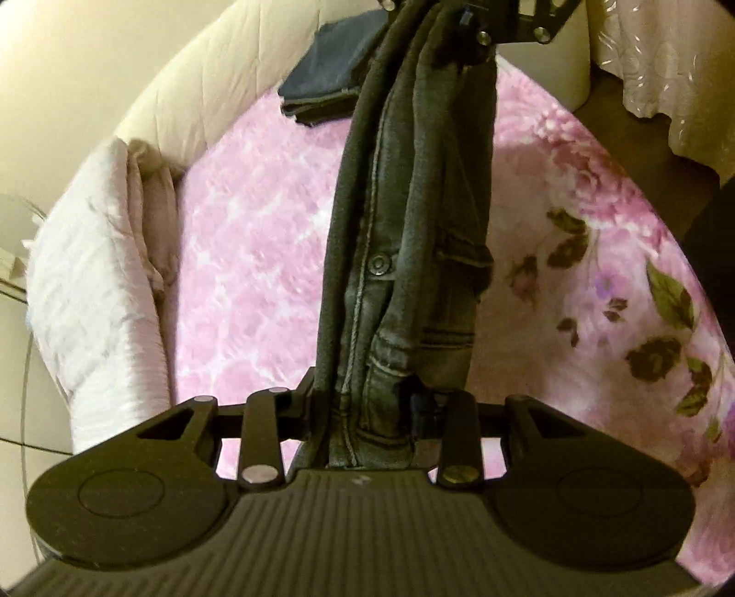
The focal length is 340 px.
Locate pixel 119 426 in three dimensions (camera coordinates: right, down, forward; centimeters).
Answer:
(-54.9, 27.9, 57.9)

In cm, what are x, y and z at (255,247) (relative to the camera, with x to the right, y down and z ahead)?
(-20.9, -10.2, 61.9)

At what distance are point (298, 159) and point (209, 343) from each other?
40.6cm

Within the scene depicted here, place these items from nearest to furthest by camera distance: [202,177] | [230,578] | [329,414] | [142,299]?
[230,578] → [329,414] → [142,299] → [202,177]

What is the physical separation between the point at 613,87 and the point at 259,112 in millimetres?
1279

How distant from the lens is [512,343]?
339mm

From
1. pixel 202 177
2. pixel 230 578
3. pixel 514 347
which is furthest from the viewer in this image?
pixel 202 177

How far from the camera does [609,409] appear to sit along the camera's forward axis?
26.1 cm

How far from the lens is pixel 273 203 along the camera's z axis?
0.628 meters

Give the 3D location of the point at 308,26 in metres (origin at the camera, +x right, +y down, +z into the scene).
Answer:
(-0.146, -0.710, 0.660)

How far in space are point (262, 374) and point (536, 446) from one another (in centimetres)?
49.9

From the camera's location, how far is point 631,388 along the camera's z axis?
25.4cm

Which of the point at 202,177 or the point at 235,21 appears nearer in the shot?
the point at 235,21

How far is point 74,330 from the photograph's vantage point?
2.112 ft

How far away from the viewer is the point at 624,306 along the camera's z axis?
10.96 inches

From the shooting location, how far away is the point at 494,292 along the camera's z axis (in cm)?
36.5

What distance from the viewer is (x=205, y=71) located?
2.293ft

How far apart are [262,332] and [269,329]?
0.018 meters

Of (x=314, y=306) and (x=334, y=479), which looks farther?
(x=314, y=306)

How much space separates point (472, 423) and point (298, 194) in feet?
1.897

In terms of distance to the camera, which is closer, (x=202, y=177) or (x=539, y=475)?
(x=539, y=475)

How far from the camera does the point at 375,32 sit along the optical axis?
1.605 ft

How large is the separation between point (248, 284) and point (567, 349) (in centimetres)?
51.9
